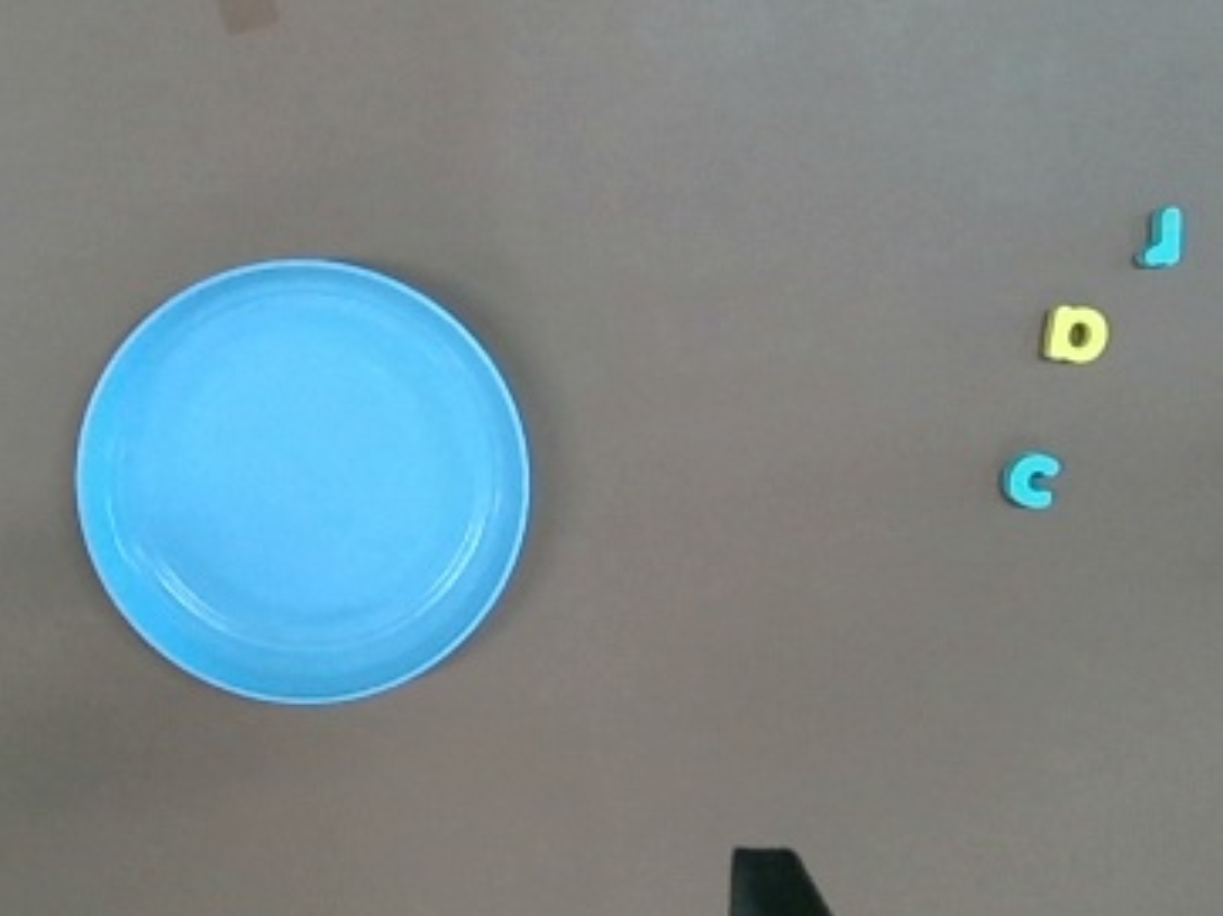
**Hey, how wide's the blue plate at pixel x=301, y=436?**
In reality, the blue plate at pixel x=301, y=436 is 19.6 cm wide.

